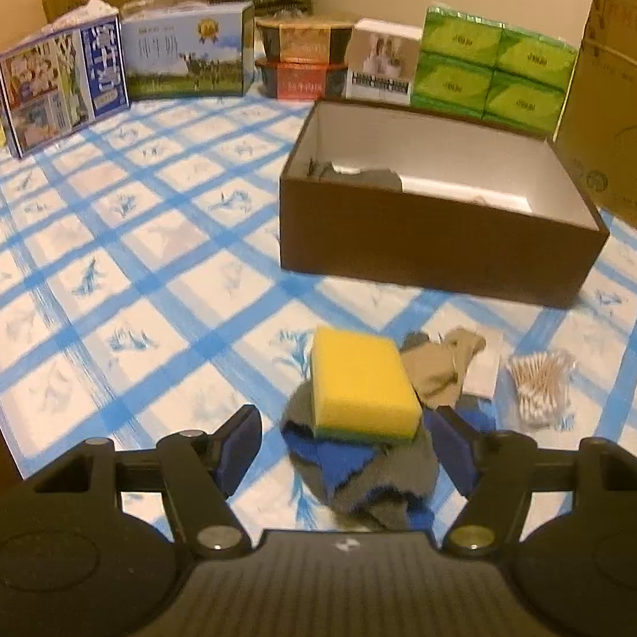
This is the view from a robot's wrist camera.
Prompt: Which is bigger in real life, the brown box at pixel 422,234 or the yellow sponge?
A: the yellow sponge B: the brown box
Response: B

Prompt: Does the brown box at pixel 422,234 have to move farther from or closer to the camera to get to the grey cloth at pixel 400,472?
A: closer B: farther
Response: A

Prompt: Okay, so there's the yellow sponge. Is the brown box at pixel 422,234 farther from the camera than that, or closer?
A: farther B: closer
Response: A

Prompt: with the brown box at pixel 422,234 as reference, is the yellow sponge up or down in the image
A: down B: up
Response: A

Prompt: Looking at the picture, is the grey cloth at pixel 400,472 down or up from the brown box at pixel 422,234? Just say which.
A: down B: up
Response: A

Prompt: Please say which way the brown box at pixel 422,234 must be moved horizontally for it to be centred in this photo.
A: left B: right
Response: A

